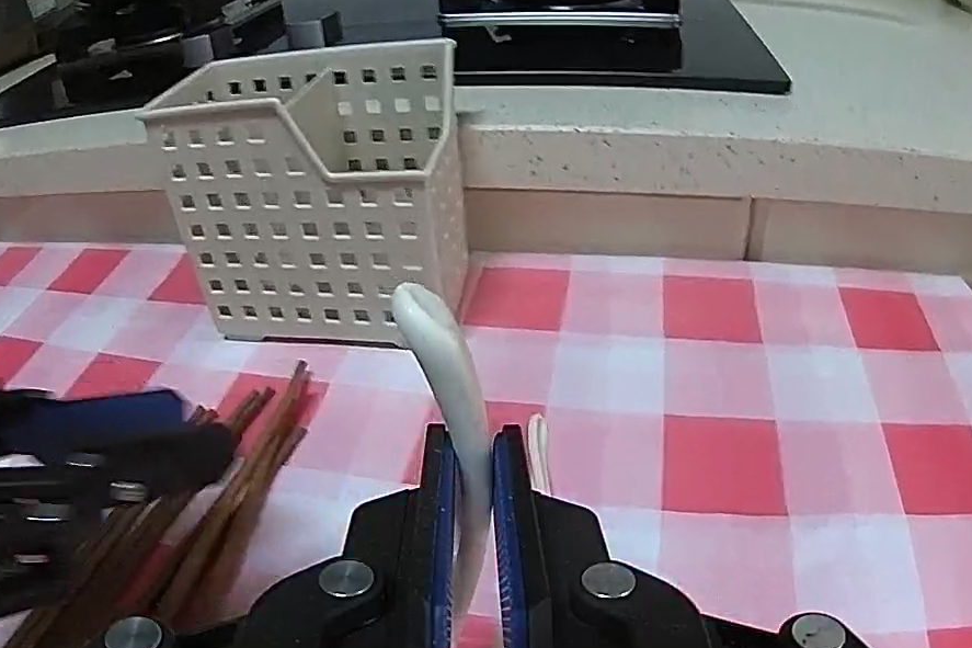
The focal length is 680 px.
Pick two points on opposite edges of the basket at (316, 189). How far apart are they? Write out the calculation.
Physical size: about 16.1 cm
Edge pixels: (294, 53), (317, 338)
Size in the image = sqrt((317 - 294)^2 + (338 - 53)^2) = 286 px
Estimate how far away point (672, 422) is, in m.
0.303
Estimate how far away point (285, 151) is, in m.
0.303
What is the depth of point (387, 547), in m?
0.090
